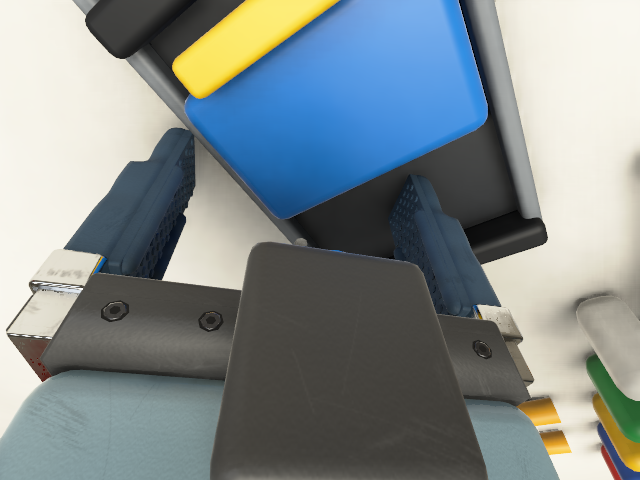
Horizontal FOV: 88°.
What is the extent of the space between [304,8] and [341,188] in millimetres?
62

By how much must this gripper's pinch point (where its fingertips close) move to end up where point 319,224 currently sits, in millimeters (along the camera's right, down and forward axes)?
(8, 20, 23)

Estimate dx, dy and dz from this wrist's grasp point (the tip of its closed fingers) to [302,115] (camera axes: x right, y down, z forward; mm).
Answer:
(3, -13, -45)

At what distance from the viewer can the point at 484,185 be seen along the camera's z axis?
15.8 centimetres

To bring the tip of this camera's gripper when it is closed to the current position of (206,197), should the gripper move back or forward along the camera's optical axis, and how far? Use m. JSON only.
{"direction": "forward", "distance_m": 0.024}

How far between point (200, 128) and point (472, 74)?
0.293 ft

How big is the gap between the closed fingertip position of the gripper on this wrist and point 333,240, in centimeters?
4.5

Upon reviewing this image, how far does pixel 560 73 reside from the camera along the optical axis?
13.2 centimetres

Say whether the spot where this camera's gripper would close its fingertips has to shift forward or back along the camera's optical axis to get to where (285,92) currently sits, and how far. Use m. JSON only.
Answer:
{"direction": "back", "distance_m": 0.050}

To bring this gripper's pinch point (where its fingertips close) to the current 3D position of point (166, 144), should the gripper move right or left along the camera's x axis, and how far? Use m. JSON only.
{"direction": "left", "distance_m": 0.049}

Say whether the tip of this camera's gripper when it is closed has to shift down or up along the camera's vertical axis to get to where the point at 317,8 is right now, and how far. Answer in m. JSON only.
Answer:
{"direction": "up", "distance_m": 0.028}

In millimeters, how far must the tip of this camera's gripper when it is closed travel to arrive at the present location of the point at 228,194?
46

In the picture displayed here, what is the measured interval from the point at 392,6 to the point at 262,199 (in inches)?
3.05

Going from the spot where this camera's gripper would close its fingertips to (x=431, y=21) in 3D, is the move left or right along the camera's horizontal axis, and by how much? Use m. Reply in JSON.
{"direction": "right", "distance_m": 0.039}

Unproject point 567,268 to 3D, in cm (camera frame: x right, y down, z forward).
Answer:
(15.2, 1.7, 20.5)

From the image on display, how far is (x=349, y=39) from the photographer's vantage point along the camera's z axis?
0.311 ft

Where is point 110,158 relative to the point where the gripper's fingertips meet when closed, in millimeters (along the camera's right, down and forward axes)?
(-95, -12, 10)

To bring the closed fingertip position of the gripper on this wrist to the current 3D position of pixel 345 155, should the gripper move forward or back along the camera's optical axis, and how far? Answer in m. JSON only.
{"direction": "back", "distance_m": 0.036}

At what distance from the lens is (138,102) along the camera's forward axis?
146mm

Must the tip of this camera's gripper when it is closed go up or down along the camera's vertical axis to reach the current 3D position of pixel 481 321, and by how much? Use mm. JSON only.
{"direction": "down", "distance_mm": 49}
